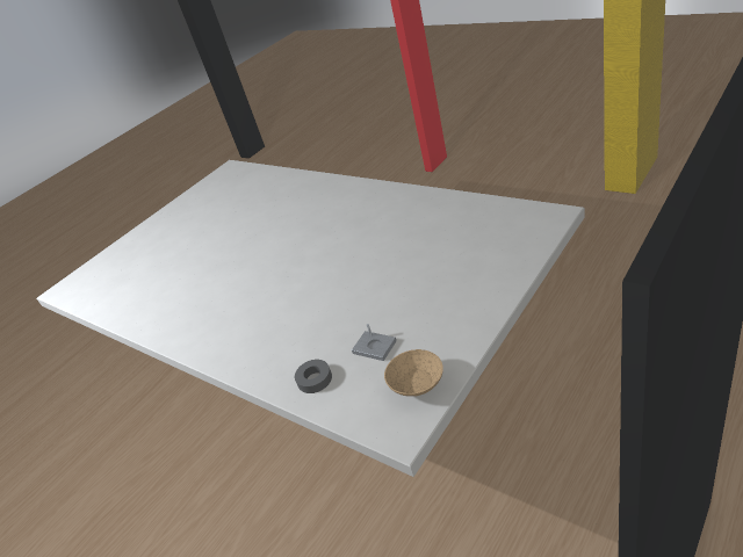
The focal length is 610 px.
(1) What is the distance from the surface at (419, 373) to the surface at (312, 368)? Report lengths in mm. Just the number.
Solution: 202
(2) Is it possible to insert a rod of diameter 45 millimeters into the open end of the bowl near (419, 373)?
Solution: Yep
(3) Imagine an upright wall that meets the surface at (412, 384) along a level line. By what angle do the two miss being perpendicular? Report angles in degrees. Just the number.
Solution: 0
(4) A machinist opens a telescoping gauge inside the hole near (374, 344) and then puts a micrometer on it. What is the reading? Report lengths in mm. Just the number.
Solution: 27
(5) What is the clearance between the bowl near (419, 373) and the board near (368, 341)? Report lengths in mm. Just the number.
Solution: 45
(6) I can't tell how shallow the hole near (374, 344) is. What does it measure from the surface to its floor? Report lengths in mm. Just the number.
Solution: 6
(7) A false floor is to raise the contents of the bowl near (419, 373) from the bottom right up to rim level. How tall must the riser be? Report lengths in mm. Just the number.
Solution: 27
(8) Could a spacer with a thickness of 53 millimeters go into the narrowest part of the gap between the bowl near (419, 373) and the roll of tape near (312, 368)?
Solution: Yep
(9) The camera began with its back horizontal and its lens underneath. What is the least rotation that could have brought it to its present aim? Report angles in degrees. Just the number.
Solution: 54
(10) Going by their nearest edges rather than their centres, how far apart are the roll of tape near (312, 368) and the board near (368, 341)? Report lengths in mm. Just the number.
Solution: 54
